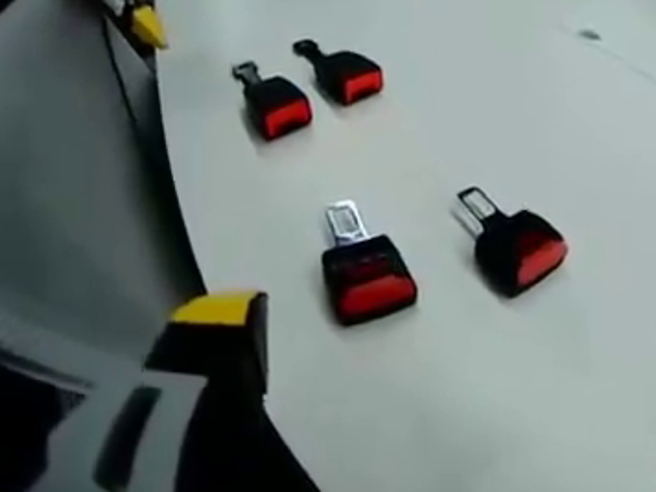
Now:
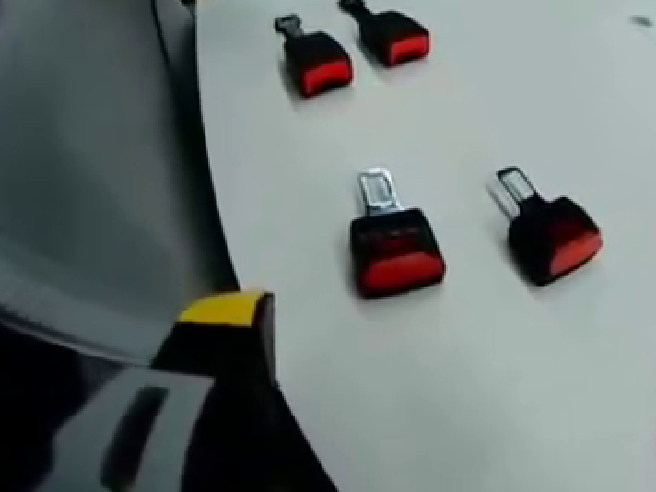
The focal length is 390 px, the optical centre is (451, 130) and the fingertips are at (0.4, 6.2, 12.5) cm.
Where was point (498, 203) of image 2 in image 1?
[462, 223]
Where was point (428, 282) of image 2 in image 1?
[402, 305]
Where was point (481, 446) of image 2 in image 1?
[474, 457]
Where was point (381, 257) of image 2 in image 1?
[354, 284]
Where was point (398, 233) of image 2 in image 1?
[369, 259]
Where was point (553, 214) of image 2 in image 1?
[516, 227]
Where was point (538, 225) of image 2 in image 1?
[503, 240]
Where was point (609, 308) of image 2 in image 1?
[582, 312]
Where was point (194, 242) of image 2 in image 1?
[170, 288]
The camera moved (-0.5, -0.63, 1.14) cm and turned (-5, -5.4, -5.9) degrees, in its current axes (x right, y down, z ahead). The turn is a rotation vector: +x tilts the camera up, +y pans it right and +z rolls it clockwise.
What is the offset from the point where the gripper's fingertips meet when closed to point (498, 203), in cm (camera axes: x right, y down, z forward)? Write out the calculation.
Same point in image 1: (462, 223)
Lens distortion: small
With the camera's turn undone = (462, 223) rotated by (5, 5.4, 5.9) degrees = (491, 191)
Disparity in y = 191 - 203 = -12 px
Pixels from centre = 191 - 130 = 61 px
Depth = (focal length × move down - pixels from centre × move ahead) / disparity = (390 × (-0.63) - 61 × 1.14) / (-12) = (-245.7 - 69.54) / (-12) = -315.24 / (-12) = 26.3 cm
Right of the camera = (x - centre x) × depth / focal length = (498 - 451) × 26.3 / 390 = 3.2 cm
Down from the camera = (y - centre y) × depth / focal length = (203 - 130) × 26.3 / 390 = 4.9 cm
From the fingertips = (right, down, depth) - fingertips = (3.2, 4.9, 26.3) - (0.4, 6.2, 12.5) = (2.8, -1.3, 13.8) cm
If I closed now, would that point be between the fingertips? no
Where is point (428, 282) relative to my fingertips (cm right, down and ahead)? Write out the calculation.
Same point in image 1: (402, 305)
Lens distortion: too large to triangulate
Depth by eye ≈ 21.4 cm
Right of the camera ≈ -1.4 cm
Down from the camera ≈ 8.8 cm
From the fingertips = (right, down, depth) - fingertips = (-1.4, 8.8, 21.4) - (0.4, 6.2, 12.5) = (-1.8, 2.6, 8.9) cm
If I closed now, would that point be between the fingertips? no
